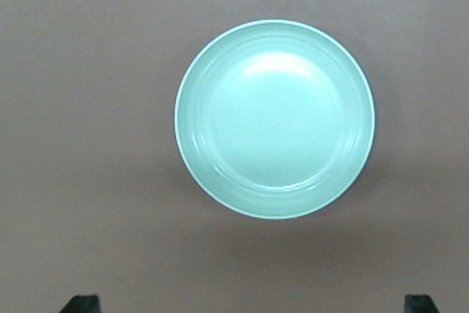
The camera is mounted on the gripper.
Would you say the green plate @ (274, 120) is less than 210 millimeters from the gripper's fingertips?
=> nope
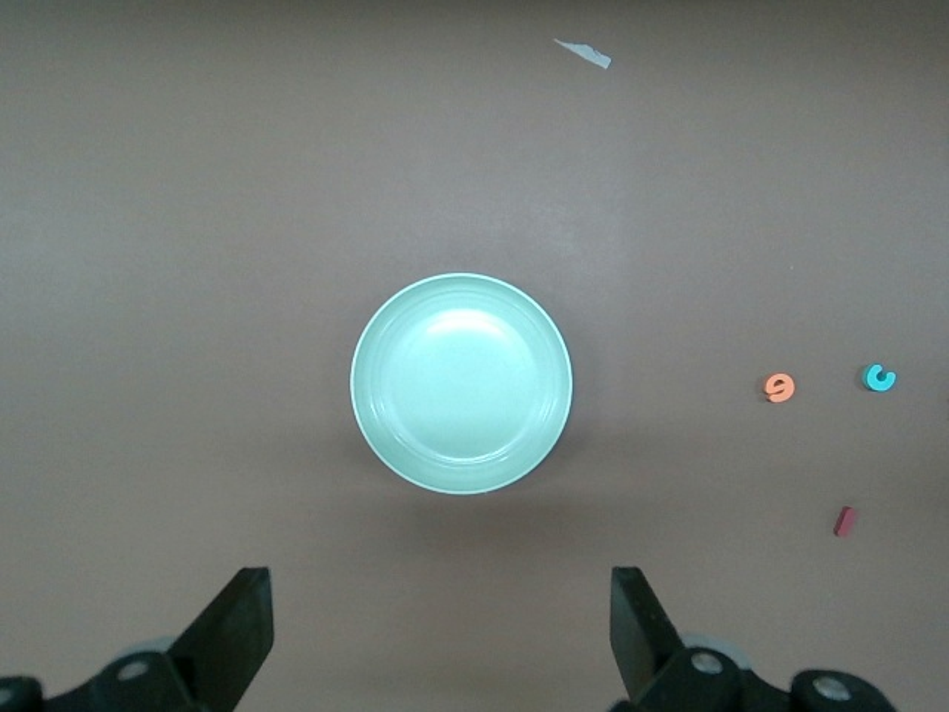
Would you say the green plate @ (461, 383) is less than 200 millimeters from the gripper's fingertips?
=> nope
